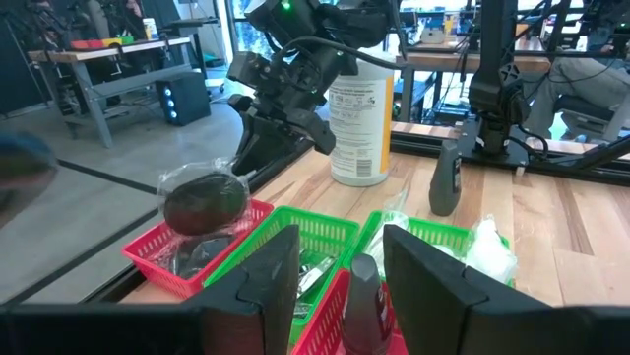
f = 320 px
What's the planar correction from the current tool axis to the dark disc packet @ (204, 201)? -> 14.0cm to the left and 9.2cm down
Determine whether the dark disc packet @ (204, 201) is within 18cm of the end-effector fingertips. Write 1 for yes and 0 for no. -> 0
